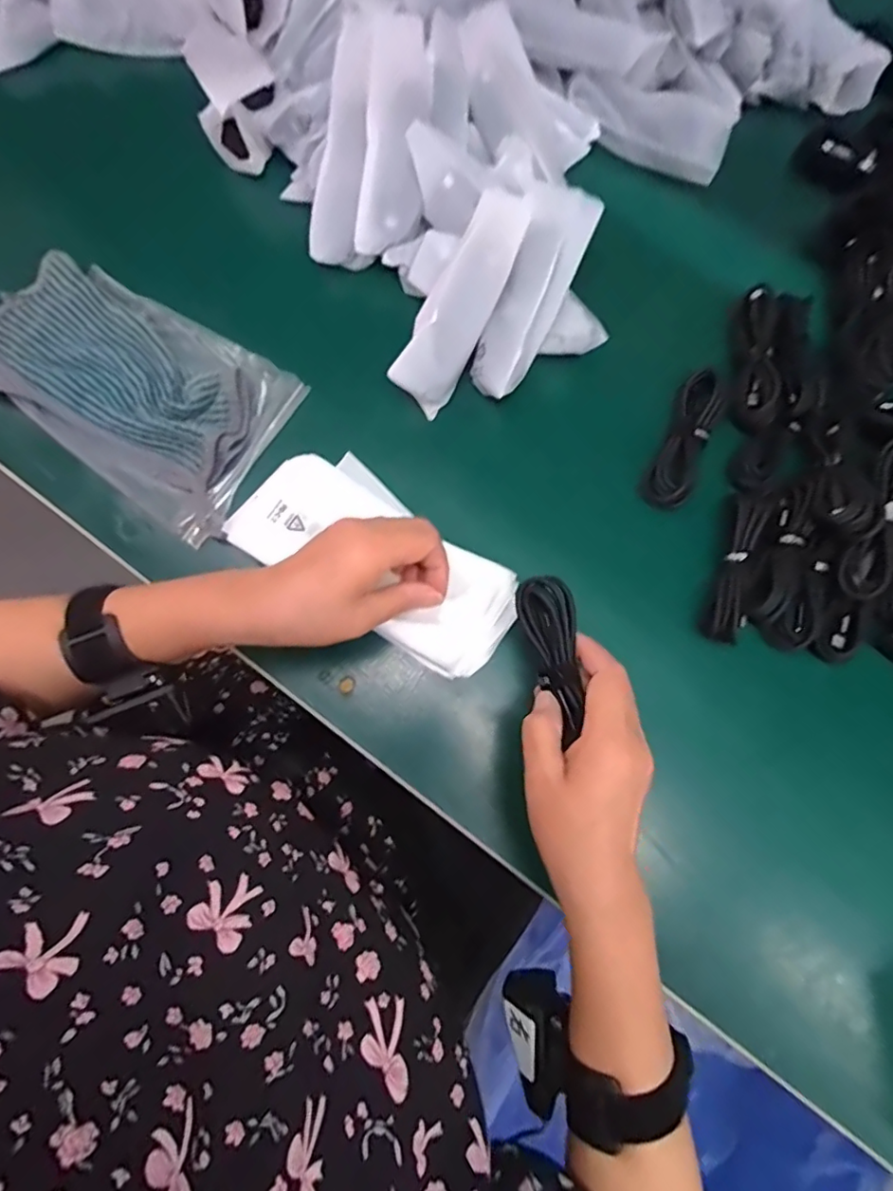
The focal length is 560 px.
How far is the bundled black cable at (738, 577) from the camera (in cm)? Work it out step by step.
Endpoints: (759, 491), (719, 644)
Physical size ≈ 11.3 cm
Size in the image = √((759 − 719)² + (644 − 491)²) = 158 px
Distance = focal length × physical size / size in the image = 560 × 11.3 / 158 = 40.1 cm
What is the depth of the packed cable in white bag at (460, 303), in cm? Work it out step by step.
Endpoints: (513, 196), (412, 397)
Physical size ≈ 16.3 cm
Size in the image = √((513 − 412)² + (397 − 196)²) = 225 px
Distance = focal length × physical size / size in the image = 560 × 16.3 / 225 = 40.6 cm
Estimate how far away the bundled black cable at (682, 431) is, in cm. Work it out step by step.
Endpoints: (712, 369), (657, 508)
Physical size ≈ 11.2 cm
Size in the image = √((712 − 657)² + (508 − 369)²) = 149 px
Distance = focal length × physical size / size in the image = 560 × 11.2 / 149 = 42.1 cm
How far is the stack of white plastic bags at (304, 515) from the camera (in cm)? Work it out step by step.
Endpoints: (264, 481), (506, 634)
Physical size ≈ 20.2 cm
Size in the image = √((506 − 264)² + (634 − 481)²) = 286 px
Distance = focal length × physical size / size in the image = 560 × 20.2 / 286 = 39.6 cm
